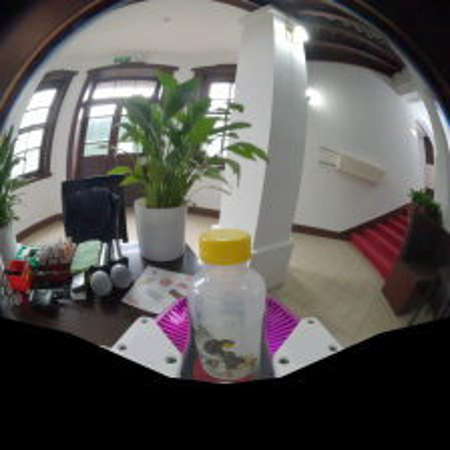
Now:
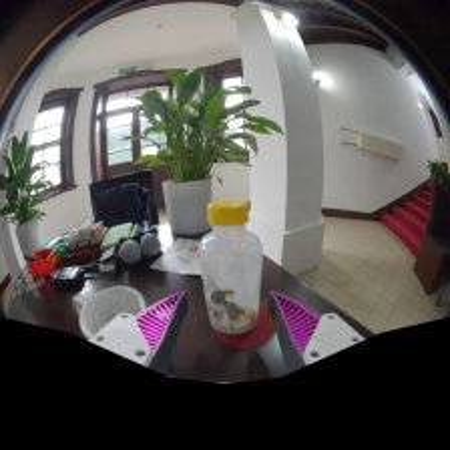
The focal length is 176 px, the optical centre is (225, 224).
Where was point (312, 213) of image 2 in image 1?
[282, 234]
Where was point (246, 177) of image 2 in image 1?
[217, 185]
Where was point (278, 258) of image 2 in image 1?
hidden
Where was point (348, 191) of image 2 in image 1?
[319, 210]
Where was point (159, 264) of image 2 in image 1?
[131, 298]
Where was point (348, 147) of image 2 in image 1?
[326, 167]
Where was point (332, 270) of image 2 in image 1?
[297, 288]
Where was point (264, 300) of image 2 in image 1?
hidden
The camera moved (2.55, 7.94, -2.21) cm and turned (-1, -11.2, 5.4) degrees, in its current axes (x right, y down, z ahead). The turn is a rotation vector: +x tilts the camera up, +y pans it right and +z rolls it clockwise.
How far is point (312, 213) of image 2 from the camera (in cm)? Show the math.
Same point in image 1: (282, 234)
Lens distortion: too large to triangulate
Depth by eye ≈ 120.9 cm
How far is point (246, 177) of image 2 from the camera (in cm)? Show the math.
Same point in image 1: (217, 185)
Lens distortion: small
Corrected for the turn = (217, 185) rotated by (1, 11.2, -5.4) degrees = (248, 181)
Parallax in y = 181 - 177 = 4 px, too small to triangulate
Depth by eye ≈ 315.0 cm
